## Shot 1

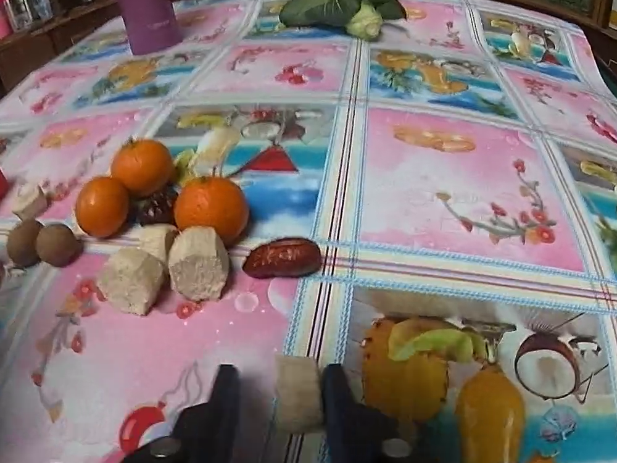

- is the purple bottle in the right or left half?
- Left.
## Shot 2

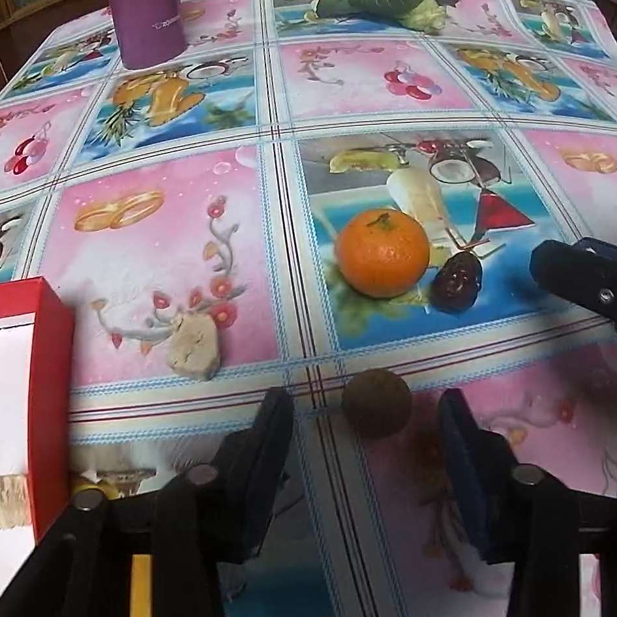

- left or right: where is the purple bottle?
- Left.
